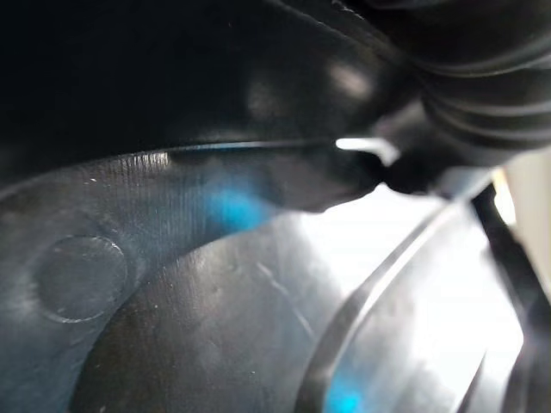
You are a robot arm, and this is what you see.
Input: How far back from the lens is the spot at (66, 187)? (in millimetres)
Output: 65 mm
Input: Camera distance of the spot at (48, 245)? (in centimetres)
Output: 6.3 cm
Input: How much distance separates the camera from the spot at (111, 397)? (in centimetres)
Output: 6.3 cm
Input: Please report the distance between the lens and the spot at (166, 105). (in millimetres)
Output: 67 mm
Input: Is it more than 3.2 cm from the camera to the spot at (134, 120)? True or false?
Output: true
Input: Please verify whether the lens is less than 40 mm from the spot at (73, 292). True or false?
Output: false
